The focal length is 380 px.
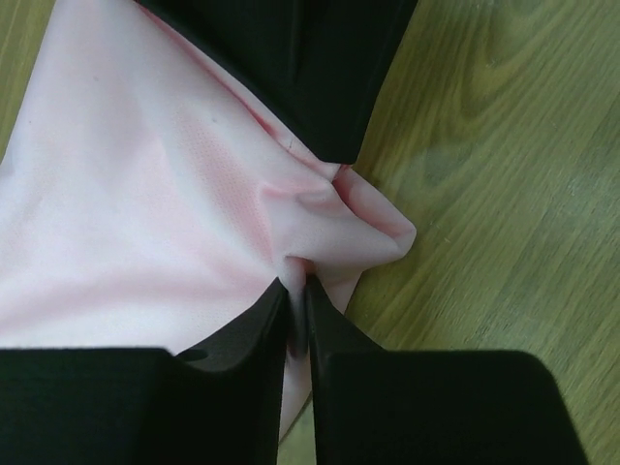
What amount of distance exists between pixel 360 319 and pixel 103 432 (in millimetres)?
145

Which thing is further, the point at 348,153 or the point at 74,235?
the point at 74,235

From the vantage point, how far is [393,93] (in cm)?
15.7

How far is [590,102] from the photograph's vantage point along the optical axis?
13.5cm

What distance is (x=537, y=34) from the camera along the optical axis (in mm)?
139

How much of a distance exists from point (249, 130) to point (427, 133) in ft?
0.237

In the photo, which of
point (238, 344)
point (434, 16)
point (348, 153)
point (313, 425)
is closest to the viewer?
point (238, 344)

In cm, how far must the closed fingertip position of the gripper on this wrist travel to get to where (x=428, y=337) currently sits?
6.1

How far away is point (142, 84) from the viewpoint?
16.6cm

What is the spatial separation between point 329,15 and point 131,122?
12.6 cm

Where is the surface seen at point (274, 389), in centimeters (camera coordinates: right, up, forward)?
(-1.1, -4.4, 10.8)

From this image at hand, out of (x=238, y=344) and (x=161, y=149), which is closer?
(x=238, y=344)

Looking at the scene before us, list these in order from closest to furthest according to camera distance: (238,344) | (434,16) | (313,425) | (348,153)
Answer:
(238,344) → (348,153) → (434,16) → (313,425)

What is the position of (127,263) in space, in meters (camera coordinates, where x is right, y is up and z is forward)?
(-0.089, -0.013, 0.182)

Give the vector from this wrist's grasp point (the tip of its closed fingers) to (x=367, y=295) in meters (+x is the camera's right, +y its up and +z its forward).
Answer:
(0.031, -0.007, 0.017)

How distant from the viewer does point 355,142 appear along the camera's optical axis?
0.119 meters

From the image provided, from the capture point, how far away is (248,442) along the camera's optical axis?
0.227ft

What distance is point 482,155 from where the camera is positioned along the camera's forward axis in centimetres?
14.8

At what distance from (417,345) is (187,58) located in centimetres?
15.6

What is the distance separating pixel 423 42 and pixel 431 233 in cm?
7.8

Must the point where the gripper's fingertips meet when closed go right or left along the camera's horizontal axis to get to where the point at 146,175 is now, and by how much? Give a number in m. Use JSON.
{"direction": "left", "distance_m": 0.070}

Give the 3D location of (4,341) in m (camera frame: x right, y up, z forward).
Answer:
(-0.173, -0.058, 0.210)

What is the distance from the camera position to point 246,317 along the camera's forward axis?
0.101 m

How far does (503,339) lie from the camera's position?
0.150m

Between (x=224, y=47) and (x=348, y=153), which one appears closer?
(x=224, y=47)

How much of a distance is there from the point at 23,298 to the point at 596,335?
0.269 m

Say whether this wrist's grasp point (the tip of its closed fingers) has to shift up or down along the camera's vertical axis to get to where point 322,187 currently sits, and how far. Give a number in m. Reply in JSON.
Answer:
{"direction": "up", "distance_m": 0.038}
